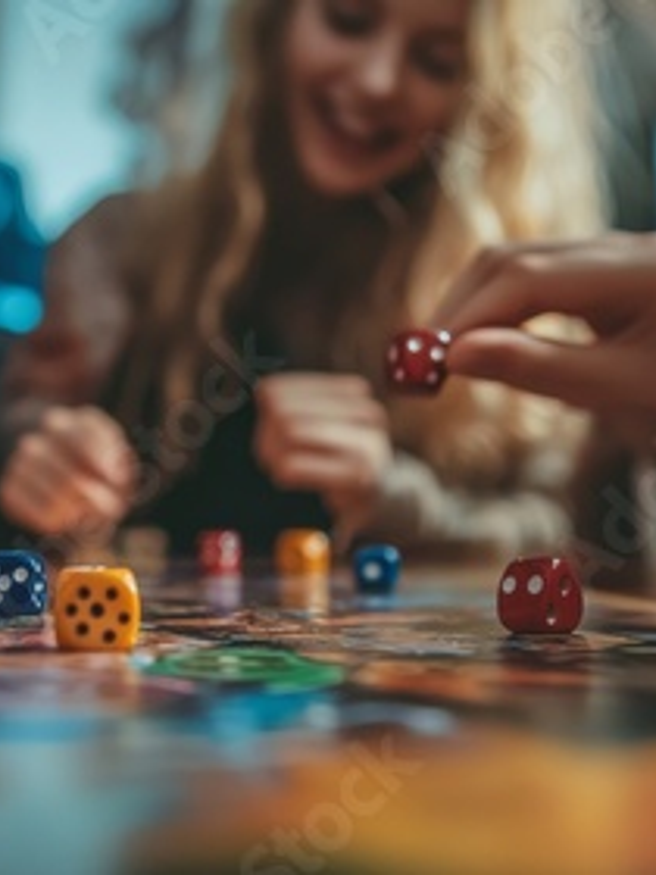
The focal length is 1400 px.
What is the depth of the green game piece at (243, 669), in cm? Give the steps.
Edges: (163, 655), (338, 682)
Actual size ≈ 3.3 cm
Size in pixels = √((338 − 163)² + (682 − 655)²) = 177 px
Depth = focal length × actual size / size in pixels = 1400 × 3.3 / 177 = 26.1 cm
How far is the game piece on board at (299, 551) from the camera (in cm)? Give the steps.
Edges: (274, 551), (331, 551)
Actual size ≈ 2.2 cm
Size in pixels = 331 − 274 = 57 px
Depth = focal length × actual size / size in pixels = 1400 × 2.2 / 57 = 54.0 cm
